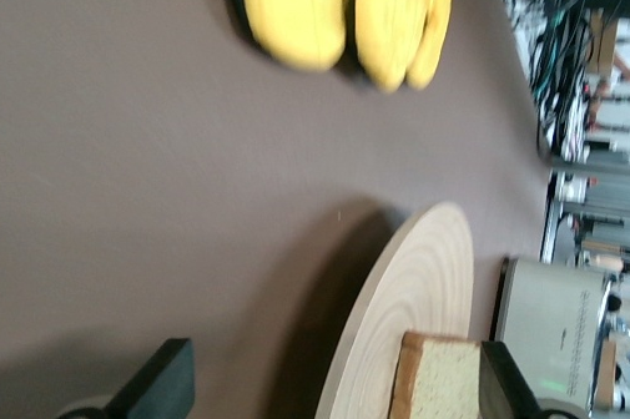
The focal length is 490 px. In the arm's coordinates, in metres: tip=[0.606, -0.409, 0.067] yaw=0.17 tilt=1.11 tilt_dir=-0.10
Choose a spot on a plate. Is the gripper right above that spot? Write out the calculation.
Plate: pixel (428, 273)
Spot straight below the gripper: (188, 298)
Error right in the image ≈ 0.197 m
Error up in the image ≈ -0.088 m (measured in the arm's xy plane; from this camera angle, the point appears above the landing spot)
Image right, in the arm's axes = (cos(yaw), sin(yaw)) = (cos(0.17), sin(0.17)) = (0.986, 0.169)
Image up, in the arm's axes = (-sin(yaw), cos(yaw)) = (-0.169, 0.986)
Move = error right × image right + error up × image up = 0.197 × (0.986, 0.169) + (-0.088) × (-0.169, 0.986) = (0.209, -0.053) m
Target = tip + move = (0.606, -0.409) + (0.209, -0.053) = (0.815, -0.462) m
Distance to move = √(0.209² + (-0.053)²) = 0.216 m
Lined up (within 0.02 m)? 0.216 ≥ 0.02, so no
